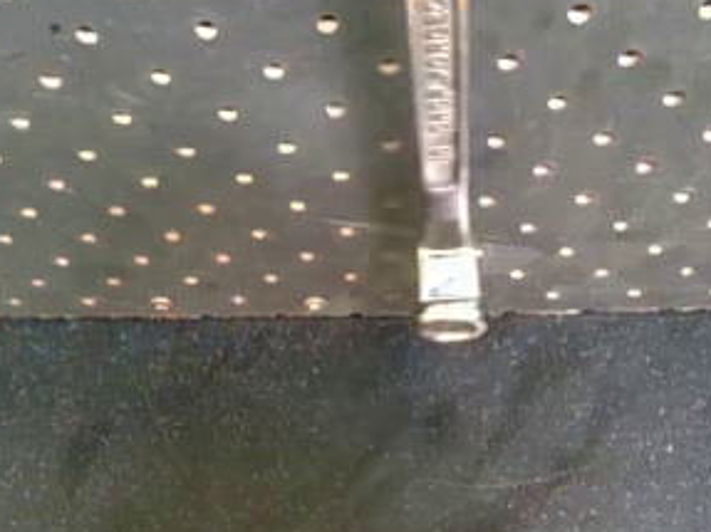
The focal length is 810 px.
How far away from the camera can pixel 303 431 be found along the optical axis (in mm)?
261

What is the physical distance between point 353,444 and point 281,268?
0.061 m

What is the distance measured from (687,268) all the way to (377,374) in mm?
102

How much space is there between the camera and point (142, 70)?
17.8cm

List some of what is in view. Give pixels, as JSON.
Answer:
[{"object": "silver wrench", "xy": [434, 85]}]

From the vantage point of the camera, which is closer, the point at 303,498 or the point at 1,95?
the point at 1,95

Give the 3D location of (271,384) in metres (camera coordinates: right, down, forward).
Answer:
(-0.029, 0.040, 0.269)

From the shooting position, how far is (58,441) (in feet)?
0.862

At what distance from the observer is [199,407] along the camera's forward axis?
10.49 inches

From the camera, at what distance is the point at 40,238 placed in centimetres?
23.8

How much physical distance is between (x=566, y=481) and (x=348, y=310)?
3.47 inches

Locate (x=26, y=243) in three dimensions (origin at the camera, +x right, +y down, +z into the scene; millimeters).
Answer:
(-101, -7, 241)

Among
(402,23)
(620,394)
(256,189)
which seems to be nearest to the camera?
(402,23)

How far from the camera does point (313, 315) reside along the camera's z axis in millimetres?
279

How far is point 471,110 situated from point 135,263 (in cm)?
12.0

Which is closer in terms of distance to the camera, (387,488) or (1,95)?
(1,95)

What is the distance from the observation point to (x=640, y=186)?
215 mm

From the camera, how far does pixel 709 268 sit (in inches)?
9.91
